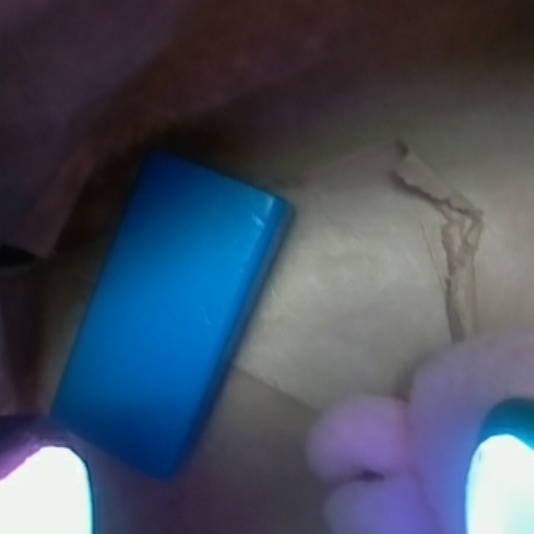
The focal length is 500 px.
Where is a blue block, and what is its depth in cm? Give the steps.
Pixel: (174, 308)
Edges: (107, 450), (225, 176)
Size in pixels = sqrt((225 - 107)^2 + (450 - 176)^2) = 298 px
Real size ≈ 6.5 cm
Distance from the camera = focal length * real size / size in pixels = 500 * 6.5 / 298 = 10.9 cm
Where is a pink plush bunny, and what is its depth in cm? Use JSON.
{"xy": [445, 410], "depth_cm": 8.7}
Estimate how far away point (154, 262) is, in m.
0.106
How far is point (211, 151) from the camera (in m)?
0.117
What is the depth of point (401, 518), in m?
0.087
